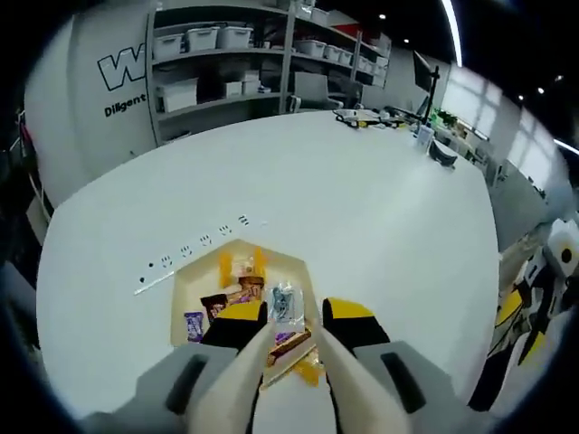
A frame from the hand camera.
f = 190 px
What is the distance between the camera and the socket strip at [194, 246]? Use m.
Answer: The depth is 0.306 m.
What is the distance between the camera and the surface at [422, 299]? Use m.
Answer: The depth is 0.257 m.
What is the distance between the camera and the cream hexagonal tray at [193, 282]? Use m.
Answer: The depth is 0.249 m.
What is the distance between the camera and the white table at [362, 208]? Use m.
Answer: The depth is 0.421 m.
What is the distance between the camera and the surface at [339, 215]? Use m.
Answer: The depth is 0.396 m.
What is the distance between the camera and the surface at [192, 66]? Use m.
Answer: The depth is 1.412 m.
